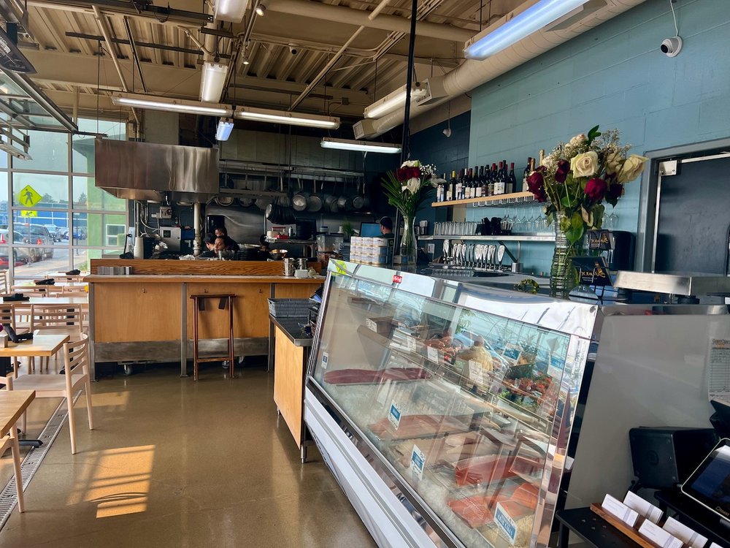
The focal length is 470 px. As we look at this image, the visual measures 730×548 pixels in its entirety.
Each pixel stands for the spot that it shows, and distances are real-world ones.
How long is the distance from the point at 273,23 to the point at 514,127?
3161mm

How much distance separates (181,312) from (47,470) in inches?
99.0

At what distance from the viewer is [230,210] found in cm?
972

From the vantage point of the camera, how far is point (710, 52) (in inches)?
132

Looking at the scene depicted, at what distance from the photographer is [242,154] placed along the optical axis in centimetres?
930

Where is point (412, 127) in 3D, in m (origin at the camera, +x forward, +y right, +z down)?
(9.70, 0.98, -3.01)

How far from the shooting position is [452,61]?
6648mm

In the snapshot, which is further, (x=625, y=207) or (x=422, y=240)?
(x=422, y=240)

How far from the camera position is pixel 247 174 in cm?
951

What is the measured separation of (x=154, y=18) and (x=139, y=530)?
15.4 ft

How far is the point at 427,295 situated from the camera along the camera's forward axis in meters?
1.85

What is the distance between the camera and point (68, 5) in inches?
181

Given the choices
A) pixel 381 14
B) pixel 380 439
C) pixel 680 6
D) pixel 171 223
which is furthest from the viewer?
pixel 171 223

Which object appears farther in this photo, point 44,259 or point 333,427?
point 44,259

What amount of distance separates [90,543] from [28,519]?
0.46 meters

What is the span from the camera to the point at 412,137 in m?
9.84

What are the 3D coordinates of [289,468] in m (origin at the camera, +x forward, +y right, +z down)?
(3.15, -0.50, 1.30)

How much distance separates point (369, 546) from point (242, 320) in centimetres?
368

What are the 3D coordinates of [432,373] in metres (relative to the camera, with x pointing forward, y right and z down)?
(2.08, 0.30, 0.44)

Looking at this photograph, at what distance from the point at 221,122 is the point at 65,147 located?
514 cm

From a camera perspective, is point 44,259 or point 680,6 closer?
point 680,6

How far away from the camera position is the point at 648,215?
12.7 ft

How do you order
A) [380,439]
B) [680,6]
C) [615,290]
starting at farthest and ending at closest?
1. [680,6]
2. [380,439]
3. [615,290]
